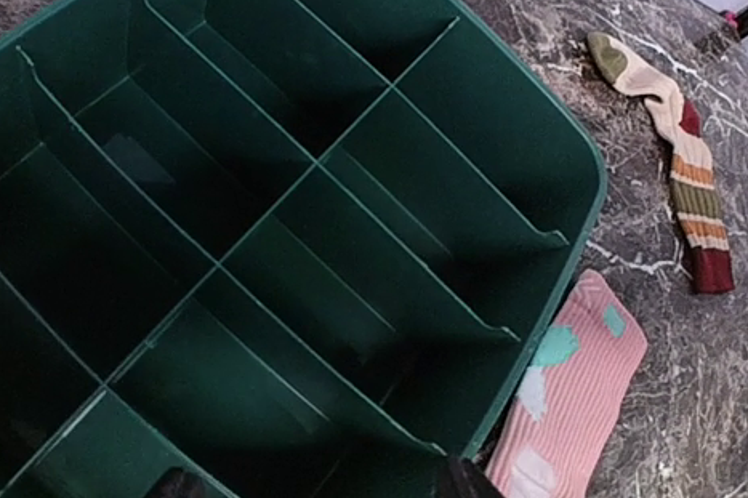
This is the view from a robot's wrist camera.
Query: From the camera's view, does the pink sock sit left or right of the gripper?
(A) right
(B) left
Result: (A)
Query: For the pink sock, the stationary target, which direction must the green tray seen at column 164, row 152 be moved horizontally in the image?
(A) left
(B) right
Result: (B)
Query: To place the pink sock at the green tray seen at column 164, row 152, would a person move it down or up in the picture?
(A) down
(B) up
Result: (B)
